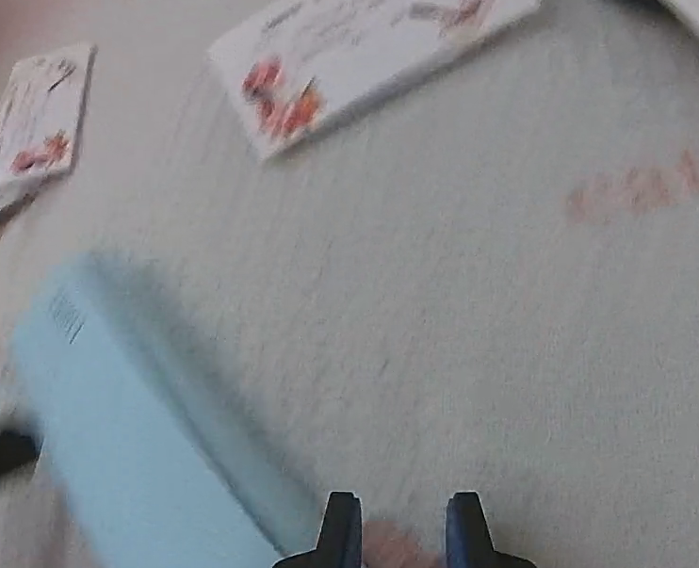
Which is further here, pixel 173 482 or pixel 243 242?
pixel 243 242

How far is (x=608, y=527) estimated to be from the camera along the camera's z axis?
0.112 meters

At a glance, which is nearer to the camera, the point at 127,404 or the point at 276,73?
the point at 127,404

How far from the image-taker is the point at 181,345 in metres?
0.187

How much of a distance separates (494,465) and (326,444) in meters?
0.046

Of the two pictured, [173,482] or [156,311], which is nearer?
[173,482]

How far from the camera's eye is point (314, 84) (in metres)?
0.192

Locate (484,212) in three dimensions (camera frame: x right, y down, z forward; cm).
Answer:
(3.7, -2.0, 15.8)

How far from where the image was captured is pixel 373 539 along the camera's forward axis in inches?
5.29

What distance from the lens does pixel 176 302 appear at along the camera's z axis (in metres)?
0.196

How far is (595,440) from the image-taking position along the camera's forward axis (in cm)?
12.1

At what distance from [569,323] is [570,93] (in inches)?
2.92

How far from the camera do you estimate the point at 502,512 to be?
12.4 cm

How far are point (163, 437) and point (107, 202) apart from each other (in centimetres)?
13.7

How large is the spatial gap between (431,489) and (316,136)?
124 mm

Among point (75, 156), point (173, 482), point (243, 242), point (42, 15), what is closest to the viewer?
point (173, 482)

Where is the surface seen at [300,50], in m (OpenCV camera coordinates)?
(-0.018, -0.083, 0.193)

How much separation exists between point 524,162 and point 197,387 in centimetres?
11.6

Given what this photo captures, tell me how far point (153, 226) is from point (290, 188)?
2.52 inches

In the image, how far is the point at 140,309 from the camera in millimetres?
195

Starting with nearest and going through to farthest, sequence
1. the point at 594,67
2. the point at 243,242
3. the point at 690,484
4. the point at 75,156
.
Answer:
the point at 690,484
the point at 594,67
the point at 243,242
the point at 75,156

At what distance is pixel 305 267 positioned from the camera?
177mm

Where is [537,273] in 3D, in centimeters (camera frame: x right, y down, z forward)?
(4.8, -0.3, 14.4)
